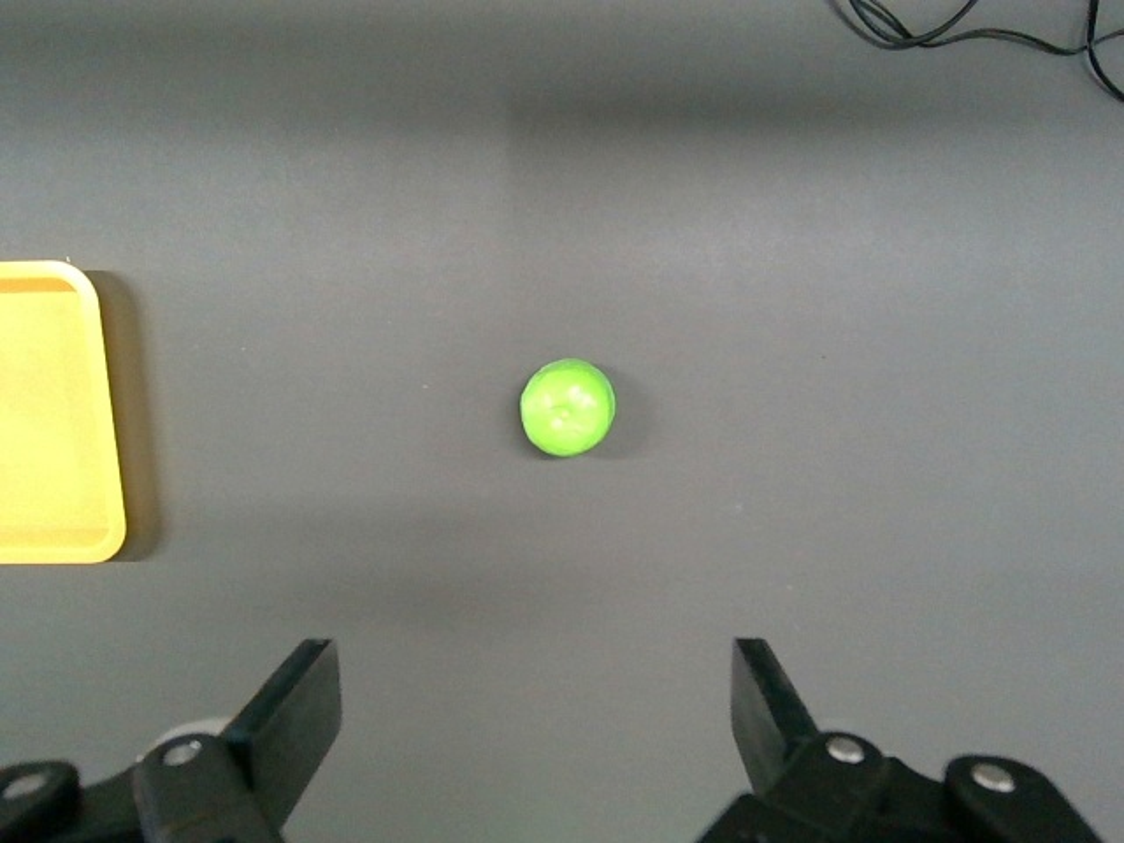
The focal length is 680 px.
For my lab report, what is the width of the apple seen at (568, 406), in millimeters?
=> 76 mm
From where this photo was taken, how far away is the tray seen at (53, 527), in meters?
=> 0.629 m
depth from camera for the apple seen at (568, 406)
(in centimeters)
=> 51.7 cm
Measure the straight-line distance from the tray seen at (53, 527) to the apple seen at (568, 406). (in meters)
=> 0.506 m
